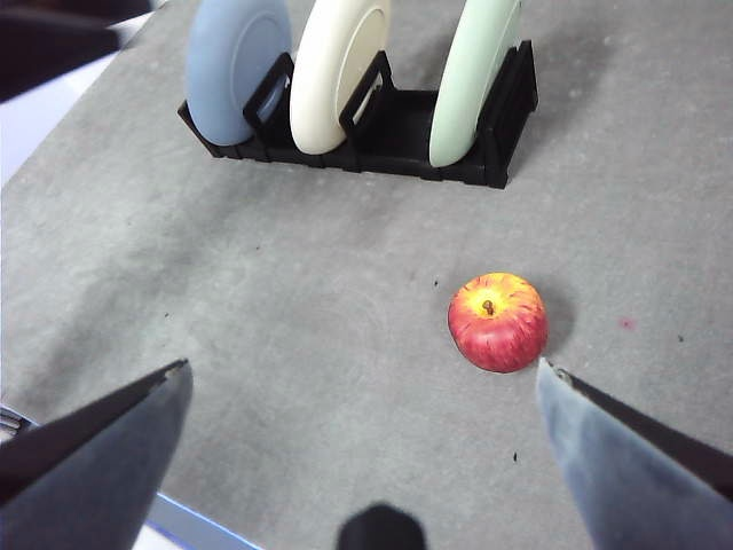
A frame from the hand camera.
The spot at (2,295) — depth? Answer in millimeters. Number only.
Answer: 689
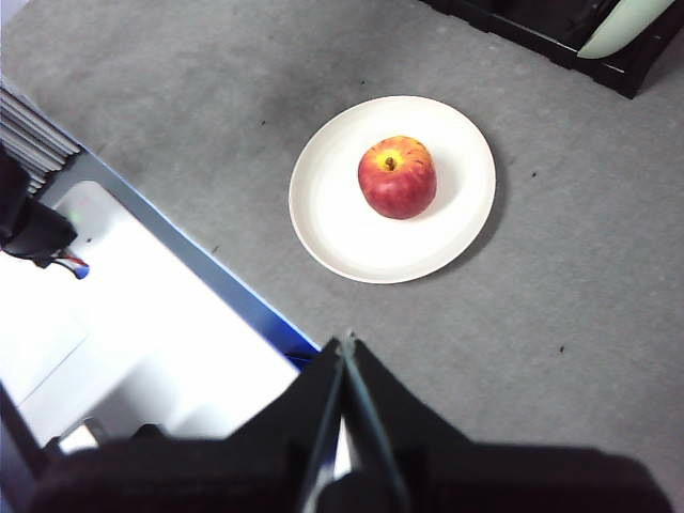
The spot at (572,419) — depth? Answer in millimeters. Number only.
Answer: 385
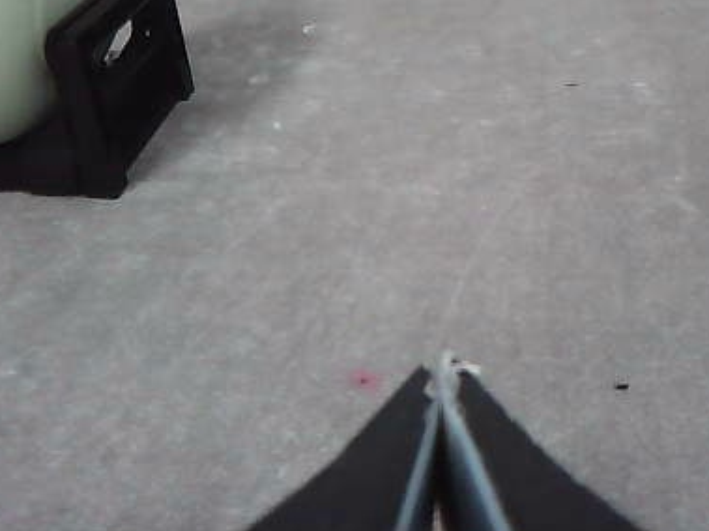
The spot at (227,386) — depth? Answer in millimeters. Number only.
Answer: 301
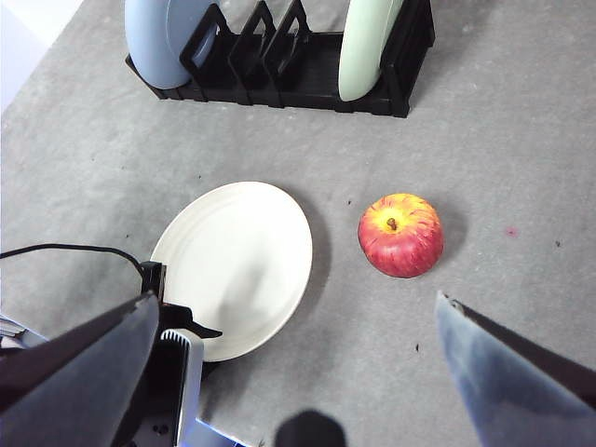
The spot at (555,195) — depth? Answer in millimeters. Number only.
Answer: 377
